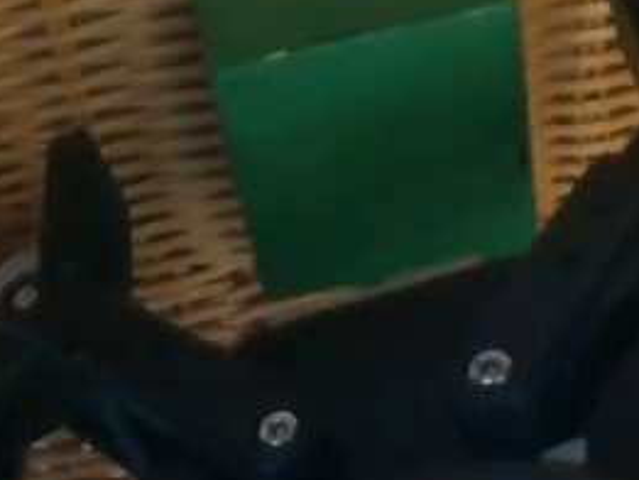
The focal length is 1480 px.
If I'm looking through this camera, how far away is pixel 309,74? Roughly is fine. 24 cm
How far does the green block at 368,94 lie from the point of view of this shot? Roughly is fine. 25 cm
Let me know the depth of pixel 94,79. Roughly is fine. 29 cm
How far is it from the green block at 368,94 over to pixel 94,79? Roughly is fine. 7 cm
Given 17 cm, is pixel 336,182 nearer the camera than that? No
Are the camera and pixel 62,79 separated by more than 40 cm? No
